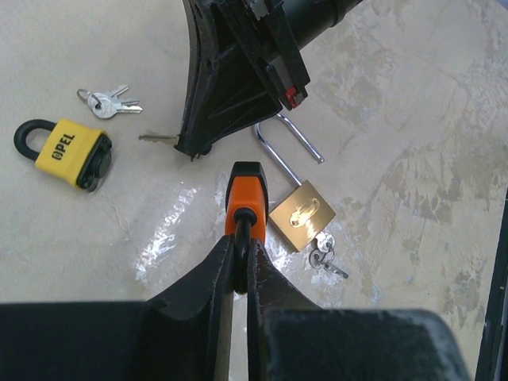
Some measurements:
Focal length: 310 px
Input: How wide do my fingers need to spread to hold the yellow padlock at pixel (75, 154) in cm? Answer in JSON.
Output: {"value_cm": 4.2}
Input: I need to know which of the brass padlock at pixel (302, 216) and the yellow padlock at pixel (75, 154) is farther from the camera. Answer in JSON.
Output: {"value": "brass padlock"}
